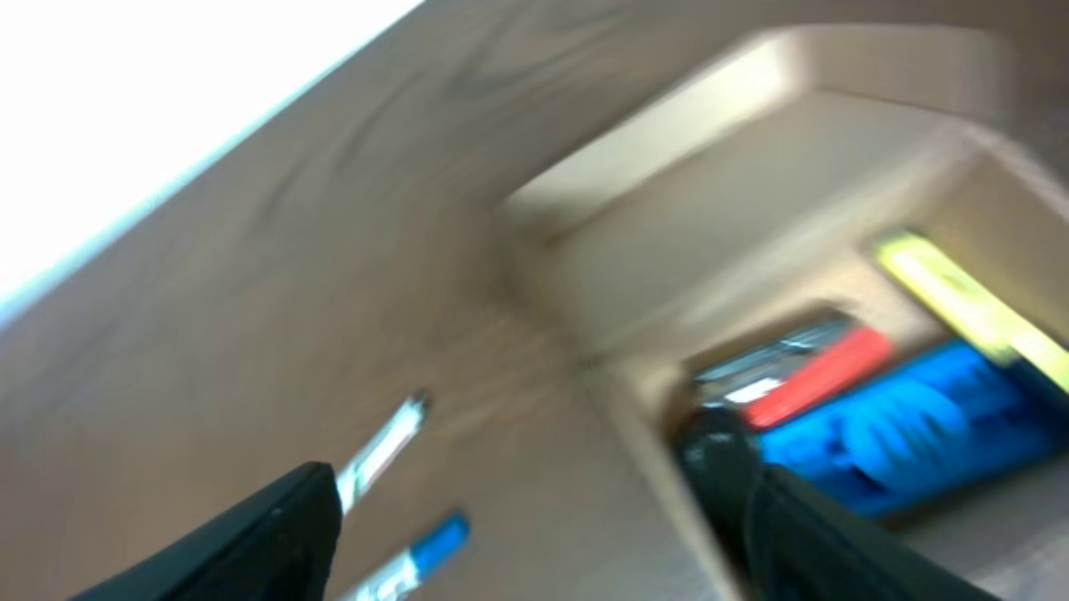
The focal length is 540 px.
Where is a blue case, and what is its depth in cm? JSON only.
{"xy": [941, 426], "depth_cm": 25.4}
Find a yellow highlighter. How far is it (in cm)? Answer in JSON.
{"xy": [981, 318], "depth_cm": 25.7}
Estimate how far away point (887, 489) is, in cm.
25.6
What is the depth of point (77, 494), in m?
0.432
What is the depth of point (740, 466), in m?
0.286
